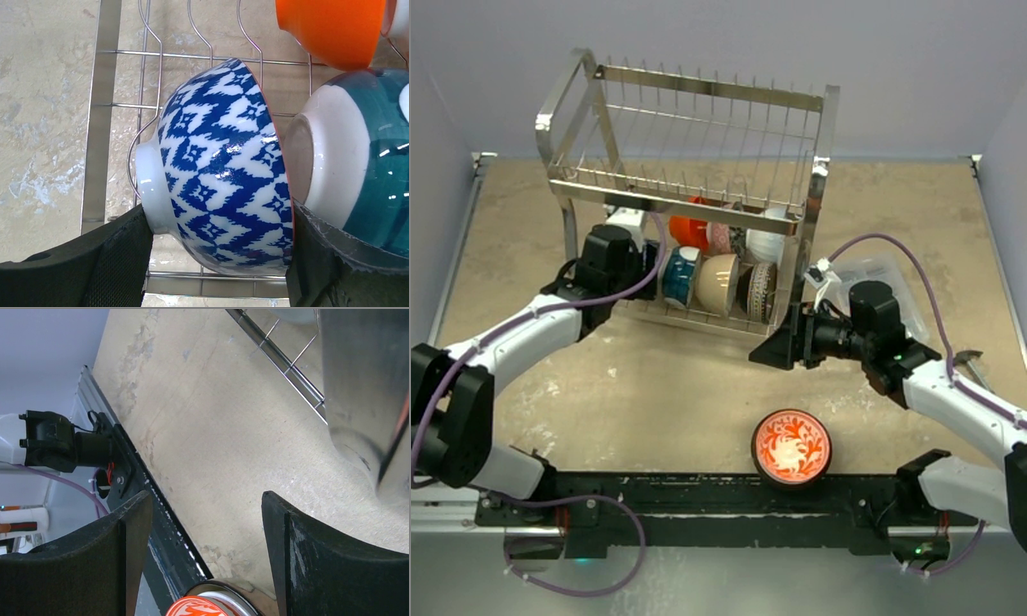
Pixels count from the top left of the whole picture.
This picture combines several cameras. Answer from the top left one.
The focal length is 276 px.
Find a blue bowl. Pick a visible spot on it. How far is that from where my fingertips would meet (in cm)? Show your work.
Where the fingertips would meet: pixel (222, 202), depth ≈ 14.8 cm
Blue bowl: pixel (217, 165), depth ≈ 9.1 cm
Ahead = object depth - fingertip depth = 9.1 - 14.8 = -5.7 cm
Right of the fingertips ≈ 0.1 cm
Down from the fingertips ≈ -2.2 cm
Total distance = √(ahead² + right² + down²) = √((-5.7)² + 0.1² + (-2.2)²) = 6.1 cm
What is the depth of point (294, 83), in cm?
25.4
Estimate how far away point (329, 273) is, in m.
0.069
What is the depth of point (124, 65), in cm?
25.1
